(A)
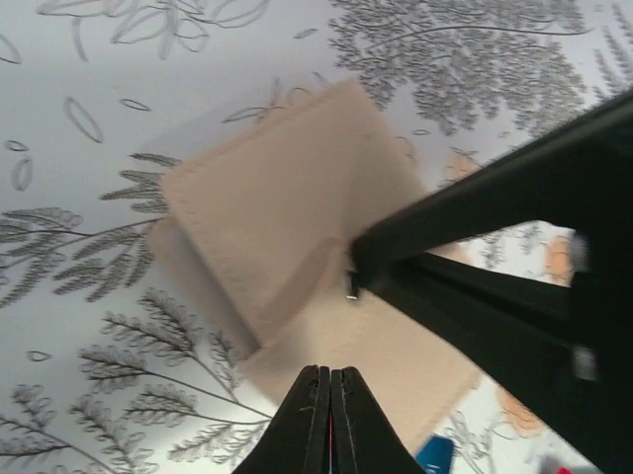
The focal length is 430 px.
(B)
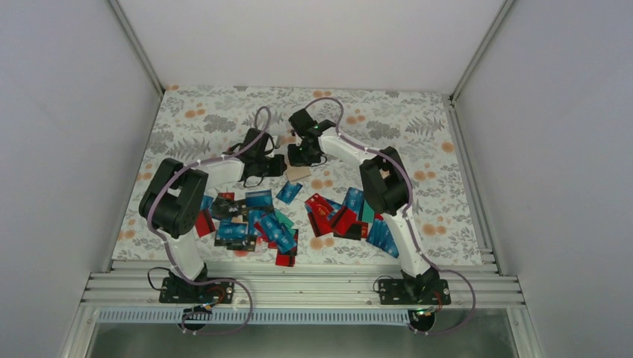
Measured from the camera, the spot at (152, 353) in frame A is 11.2 centimetres away.
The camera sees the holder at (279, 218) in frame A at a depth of 11.9 centimetres.
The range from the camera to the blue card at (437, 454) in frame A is 14.8 centimetres.
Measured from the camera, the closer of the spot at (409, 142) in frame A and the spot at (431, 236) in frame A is the spot at (431, 236) in frame A.
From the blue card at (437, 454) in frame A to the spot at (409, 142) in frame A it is 11.2 centimetres.
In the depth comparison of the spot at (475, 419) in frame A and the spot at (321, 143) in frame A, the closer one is the spot at (321, 143) in frame A.
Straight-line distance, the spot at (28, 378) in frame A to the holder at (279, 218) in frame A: 7.1 centimetres.
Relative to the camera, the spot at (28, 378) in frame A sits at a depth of 10.0 centimetres.
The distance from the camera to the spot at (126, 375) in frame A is 10.9 centimetres.
